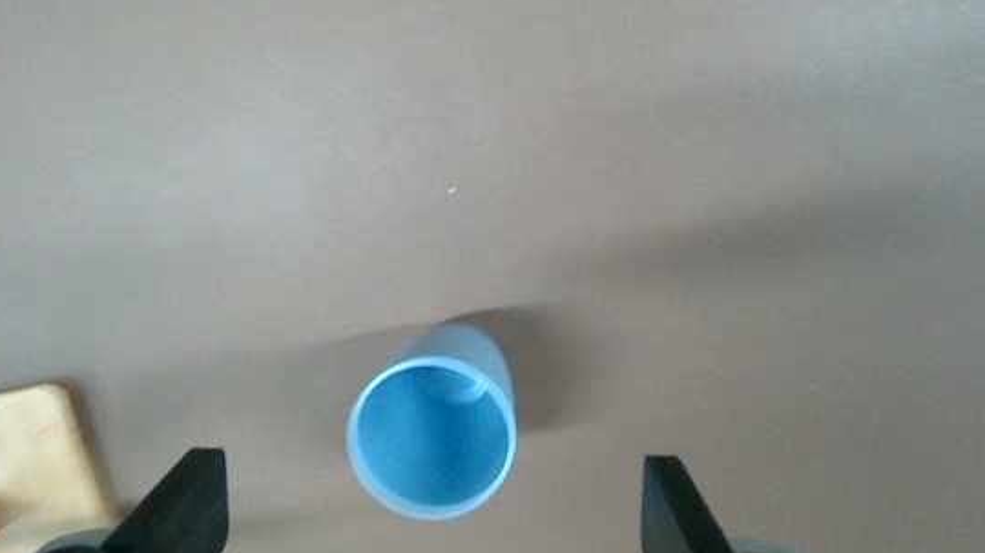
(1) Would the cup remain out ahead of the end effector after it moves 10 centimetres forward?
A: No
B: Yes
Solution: B
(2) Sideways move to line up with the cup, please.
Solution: Left: 1.8 centimetres.
